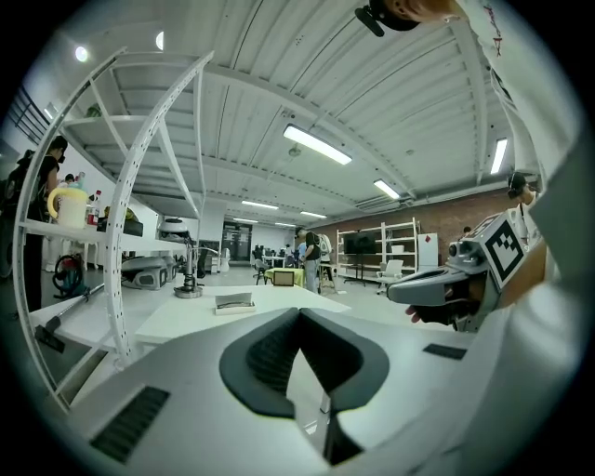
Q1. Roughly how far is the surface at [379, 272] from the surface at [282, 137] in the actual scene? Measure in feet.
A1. approximately 12.5 ft

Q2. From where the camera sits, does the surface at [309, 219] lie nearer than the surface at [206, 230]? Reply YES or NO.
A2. NO

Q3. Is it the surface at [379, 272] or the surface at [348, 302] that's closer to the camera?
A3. the surface at [348, 302]

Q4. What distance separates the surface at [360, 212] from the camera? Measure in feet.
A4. approximately 16.5 ft

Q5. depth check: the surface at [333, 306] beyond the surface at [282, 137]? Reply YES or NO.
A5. NO

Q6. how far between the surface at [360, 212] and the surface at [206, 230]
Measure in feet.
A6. approximately 18.5 ft

